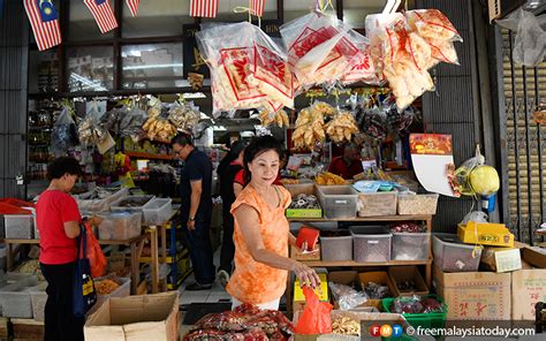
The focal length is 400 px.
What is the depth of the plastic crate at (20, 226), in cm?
404.3
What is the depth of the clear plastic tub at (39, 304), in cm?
356.6
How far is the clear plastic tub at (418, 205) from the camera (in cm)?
365.6
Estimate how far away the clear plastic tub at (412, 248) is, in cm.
366.2
